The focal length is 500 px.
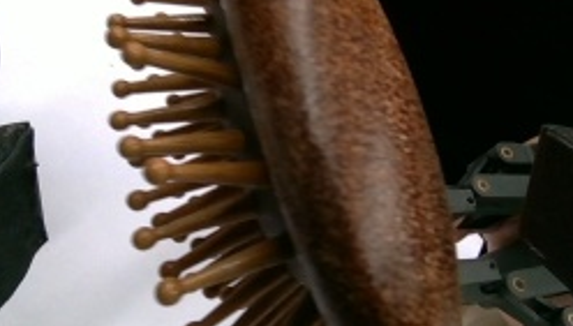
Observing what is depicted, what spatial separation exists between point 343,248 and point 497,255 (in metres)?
0.152

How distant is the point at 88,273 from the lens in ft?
0.904

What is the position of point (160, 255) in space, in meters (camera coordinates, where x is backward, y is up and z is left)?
(-0.309, -0.057, 0.078)

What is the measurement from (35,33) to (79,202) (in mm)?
136

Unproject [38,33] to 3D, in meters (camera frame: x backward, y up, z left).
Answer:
(-0.341, 0.092, 0.177)

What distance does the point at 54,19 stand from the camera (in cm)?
35.8

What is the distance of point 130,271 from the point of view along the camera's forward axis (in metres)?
0.292

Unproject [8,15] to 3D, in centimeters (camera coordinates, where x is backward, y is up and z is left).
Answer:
(-33.3, 10.4, 19.5)

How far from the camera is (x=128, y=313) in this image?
27.8cm

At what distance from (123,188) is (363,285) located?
0.280 m

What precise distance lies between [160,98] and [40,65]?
0.292 ft

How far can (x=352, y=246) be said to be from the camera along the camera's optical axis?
0.062 metres

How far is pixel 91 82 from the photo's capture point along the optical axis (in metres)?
0.348

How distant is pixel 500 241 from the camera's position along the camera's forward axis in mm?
210

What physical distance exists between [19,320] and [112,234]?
7.0cm

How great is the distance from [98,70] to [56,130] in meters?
0.068

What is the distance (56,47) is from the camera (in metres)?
0.345

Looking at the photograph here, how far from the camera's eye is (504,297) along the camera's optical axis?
0.186 metres
